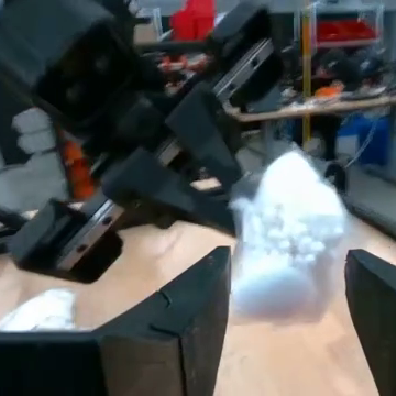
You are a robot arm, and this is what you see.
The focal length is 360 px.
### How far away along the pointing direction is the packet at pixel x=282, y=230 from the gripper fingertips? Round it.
In the pointing direction, the distance still to close between the jaws and the packet at pixel x=282, y=230 is 1 in.

